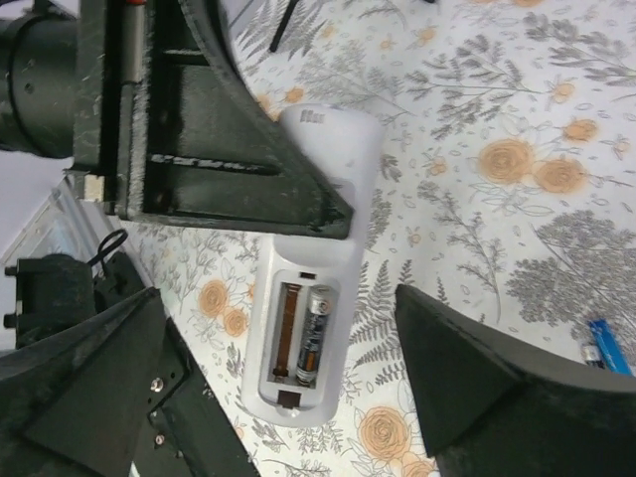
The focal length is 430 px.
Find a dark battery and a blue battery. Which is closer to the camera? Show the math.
Dark battery: at (319, 305), depth: about 17.8 cm
Blue battery: at (609, 348), depth: about 27.3 cm
Comparison: 17.8 < 27.3
Closer to the camera: dark battery
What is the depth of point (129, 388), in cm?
11.5
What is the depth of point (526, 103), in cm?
35.0
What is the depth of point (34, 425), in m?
0.072
